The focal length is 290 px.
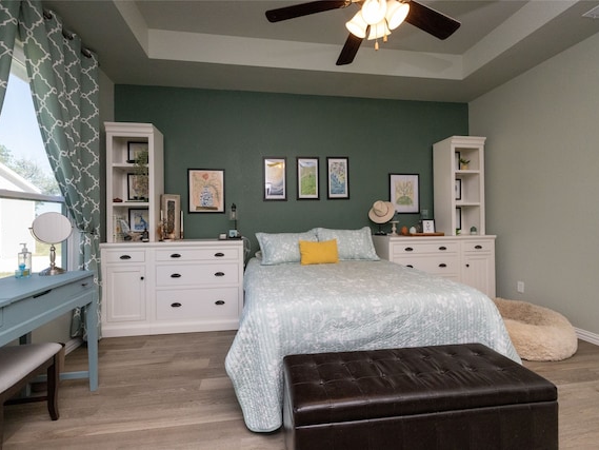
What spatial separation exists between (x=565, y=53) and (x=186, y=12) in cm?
348

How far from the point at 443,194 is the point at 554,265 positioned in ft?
4.21

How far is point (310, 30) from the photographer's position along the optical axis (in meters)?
2.76

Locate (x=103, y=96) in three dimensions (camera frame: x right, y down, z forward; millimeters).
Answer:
(-2040, -1335, 2991)

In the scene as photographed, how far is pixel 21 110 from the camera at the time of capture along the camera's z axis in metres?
1.94

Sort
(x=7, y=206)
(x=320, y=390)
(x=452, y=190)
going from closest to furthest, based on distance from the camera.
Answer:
(x=320, y=390), (x=7, y=206), (x=452, y=190)

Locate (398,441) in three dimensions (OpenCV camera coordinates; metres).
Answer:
(0.39, 0.86, 1.18)

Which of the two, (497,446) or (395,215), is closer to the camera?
(497,446)

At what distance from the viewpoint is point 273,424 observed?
147 centimetres

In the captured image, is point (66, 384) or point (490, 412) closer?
point (490, 412)

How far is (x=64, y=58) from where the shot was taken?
2.27 metres

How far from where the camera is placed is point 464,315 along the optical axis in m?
1.70

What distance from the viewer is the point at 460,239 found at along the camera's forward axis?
3.42 m

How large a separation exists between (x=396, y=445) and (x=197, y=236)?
2825 mm

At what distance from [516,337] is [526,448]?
1.30 m

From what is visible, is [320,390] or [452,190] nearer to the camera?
[320,390]

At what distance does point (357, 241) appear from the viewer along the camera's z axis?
10.3 ft

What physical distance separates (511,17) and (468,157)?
1.53 meters

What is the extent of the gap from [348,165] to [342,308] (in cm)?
244

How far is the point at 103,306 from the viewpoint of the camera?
2.72m

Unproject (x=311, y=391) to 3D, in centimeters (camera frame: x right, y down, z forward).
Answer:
(5, 68, 119)

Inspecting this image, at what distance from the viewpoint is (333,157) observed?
3.66 meters

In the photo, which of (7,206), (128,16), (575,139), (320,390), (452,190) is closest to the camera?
(320,390)
